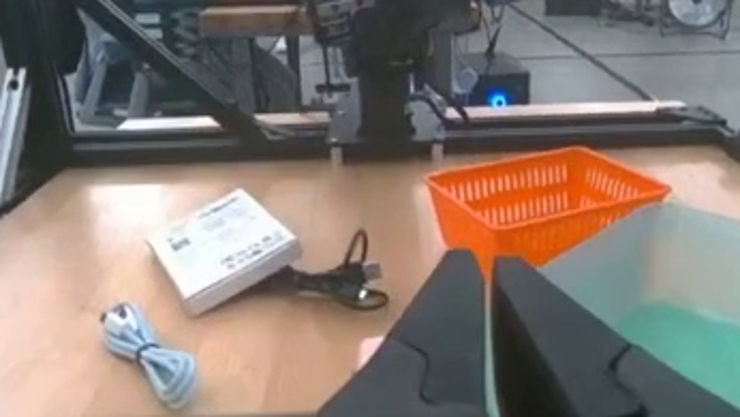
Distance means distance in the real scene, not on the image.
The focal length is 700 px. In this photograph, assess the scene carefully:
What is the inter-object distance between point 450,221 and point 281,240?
123mm

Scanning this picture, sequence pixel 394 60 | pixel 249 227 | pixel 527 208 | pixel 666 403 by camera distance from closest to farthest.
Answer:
1. pixel 666 403
2. pixel 249 227
3. pixel 527 208
4. pixel 394 60

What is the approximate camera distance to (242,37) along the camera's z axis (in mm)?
1965

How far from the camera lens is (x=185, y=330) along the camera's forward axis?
1.512 ft

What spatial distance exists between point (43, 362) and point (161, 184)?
0.30m

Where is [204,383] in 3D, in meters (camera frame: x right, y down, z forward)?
(-0.092, 0.099, 0.406)

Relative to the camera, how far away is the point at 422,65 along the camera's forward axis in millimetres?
718

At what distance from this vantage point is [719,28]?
4000 mm

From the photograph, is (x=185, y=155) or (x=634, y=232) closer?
(x=634, y=232)

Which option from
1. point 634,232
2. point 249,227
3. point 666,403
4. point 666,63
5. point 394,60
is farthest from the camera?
point 666,63

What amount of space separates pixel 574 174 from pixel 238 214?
276 mm

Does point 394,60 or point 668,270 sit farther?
point 394,60

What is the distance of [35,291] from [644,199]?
0.44m

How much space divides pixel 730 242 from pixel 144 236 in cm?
45.0

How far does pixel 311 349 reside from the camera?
0.43 metres

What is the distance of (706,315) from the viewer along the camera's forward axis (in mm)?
434

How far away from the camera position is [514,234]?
1.459 feet

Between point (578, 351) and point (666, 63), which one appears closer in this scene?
point (578, 351)

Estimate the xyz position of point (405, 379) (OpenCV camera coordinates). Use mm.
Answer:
(4, 16, 68)

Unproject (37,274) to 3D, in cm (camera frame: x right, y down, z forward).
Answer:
(-24.6, 4.9, 54.5)

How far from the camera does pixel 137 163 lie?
0.77 metres

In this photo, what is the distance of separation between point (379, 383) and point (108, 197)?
2.182 ft

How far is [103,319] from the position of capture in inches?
17.76
